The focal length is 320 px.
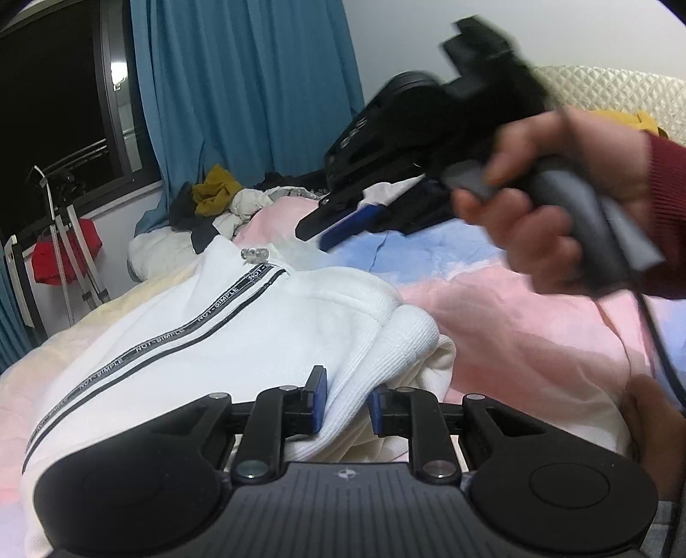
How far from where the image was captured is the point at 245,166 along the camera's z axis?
60.31 inches

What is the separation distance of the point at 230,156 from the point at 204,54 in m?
0.606

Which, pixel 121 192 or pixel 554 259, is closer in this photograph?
pixel 554 259

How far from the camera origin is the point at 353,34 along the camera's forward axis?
1646 millimetres

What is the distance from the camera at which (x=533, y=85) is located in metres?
0.117

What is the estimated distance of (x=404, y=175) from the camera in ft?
0.575

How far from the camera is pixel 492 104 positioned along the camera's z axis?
0.130 m

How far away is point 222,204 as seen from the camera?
3.601ft

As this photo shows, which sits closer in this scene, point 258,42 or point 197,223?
point 197,223

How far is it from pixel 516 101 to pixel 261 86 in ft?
5.786

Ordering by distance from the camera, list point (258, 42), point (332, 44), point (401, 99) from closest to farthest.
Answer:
point (401, 99)
point (258, 42)
point (332, 44)

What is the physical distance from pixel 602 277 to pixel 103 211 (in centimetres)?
169.0

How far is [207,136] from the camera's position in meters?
1.361

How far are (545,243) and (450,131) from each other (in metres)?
0.075

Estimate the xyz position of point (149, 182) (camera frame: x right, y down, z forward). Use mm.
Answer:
(-979, -551, 1291)

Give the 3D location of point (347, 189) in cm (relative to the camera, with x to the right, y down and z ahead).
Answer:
(0.0, -6.3, 18.6)

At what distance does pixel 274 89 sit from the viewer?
1482mm

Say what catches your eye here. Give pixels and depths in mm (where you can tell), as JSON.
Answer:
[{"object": "blue curtain", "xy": [240, 86], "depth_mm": 1357}, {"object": "white garment", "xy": [240, 318]}]
